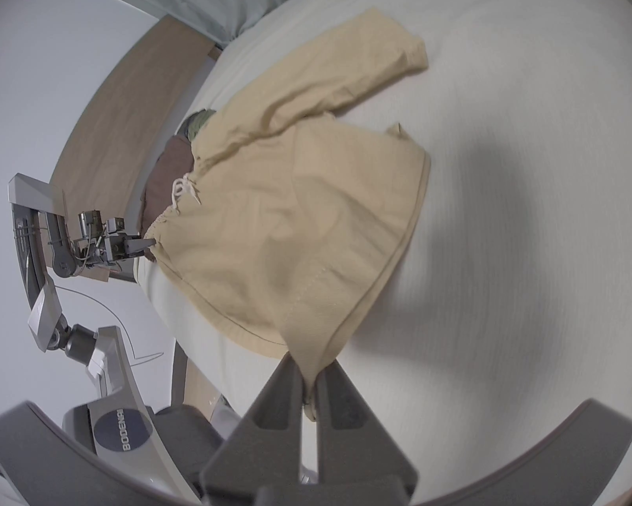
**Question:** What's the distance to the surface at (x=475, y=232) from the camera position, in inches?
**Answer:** ~4.3 in

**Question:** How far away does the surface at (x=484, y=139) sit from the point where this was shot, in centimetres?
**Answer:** ~10.8 cm

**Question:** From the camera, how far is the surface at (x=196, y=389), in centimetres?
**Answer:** ~96.5 cm

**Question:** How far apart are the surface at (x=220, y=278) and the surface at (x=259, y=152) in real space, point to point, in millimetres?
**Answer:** ~163 mm

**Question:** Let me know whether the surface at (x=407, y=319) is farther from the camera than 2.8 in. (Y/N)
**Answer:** Y

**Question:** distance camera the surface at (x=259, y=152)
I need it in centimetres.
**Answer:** ~23.7 cm

